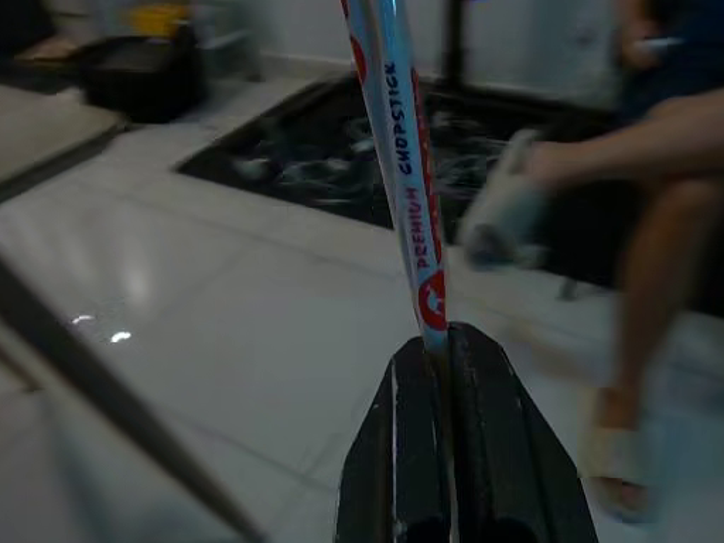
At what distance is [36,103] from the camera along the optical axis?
0.549m

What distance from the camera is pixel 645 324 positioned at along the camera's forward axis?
77.4 cm

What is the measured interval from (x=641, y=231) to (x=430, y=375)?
2.601 feet

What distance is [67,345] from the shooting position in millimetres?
547

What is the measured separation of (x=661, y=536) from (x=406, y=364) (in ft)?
2.878

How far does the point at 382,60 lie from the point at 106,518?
3.218ft

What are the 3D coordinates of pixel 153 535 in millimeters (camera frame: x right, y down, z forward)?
(-306, 388, 857)

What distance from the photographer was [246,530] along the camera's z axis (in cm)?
83.6

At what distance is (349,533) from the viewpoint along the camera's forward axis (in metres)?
0.067

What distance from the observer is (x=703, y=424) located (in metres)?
0.881

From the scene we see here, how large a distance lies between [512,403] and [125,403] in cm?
63.6

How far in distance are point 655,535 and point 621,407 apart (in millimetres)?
177

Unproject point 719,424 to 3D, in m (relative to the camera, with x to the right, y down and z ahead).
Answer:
(0.573, 0.246, 0.879)

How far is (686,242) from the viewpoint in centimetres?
74.8

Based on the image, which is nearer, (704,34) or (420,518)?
(420,518)

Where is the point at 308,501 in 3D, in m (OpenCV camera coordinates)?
(-0.080, 0.350, 0.873)

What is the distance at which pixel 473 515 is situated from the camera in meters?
0.069

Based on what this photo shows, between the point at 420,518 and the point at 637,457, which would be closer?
the point at 420,518

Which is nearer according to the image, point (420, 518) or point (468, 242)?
point (420, 518)

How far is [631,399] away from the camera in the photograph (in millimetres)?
812

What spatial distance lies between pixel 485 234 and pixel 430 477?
2.355 ft
